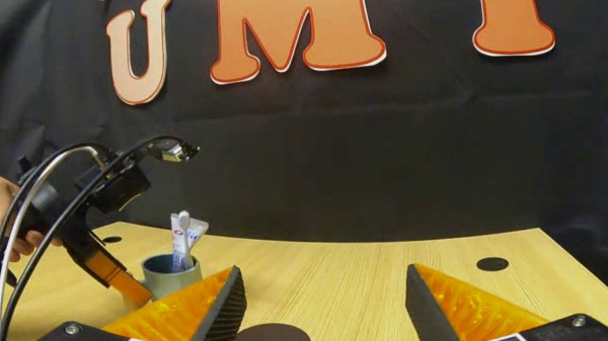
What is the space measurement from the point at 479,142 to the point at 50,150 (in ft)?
4.153

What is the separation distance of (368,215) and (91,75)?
916 millimetres

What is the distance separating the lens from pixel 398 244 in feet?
2.017

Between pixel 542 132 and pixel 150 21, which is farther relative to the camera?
pixel 150 21

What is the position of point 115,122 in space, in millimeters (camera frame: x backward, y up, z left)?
(-823, 139, 552)

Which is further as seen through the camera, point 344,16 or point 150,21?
point 150,21

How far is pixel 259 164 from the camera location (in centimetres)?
68.0

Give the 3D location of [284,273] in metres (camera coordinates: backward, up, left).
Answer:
(-0.552, -0.209, 0.036)

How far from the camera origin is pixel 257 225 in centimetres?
73.5

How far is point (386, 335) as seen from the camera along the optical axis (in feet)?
1.080

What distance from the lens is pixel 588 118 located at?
402mm

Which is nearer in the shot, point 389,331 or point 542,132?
point 389,331

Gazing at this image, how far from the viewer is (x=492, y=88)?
18.11 inches

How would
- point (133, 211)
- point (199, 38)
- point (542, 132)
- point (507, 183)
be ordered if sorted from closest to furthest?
point (542, 132)
point (507, 183)
point (199, 38)
point (133, 211)

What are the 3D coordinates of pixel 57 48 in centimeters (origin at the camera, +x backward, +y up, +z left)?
(-81.4, 44.5, 88.1)

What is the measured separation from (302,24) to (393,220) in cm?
45.7

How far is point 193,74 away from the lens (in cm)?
67.2

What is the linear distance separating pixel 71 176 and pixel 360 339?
1029 mm

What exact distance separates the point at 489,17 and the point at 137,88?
0.831 metres

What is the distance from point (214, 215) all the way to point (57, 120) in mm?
704

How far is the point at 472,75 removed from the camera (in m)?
0.466

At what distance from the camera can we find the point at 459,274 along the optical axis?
1.458ft

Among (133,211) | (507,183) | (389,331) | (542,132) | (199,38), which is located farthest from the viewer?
(133,211)
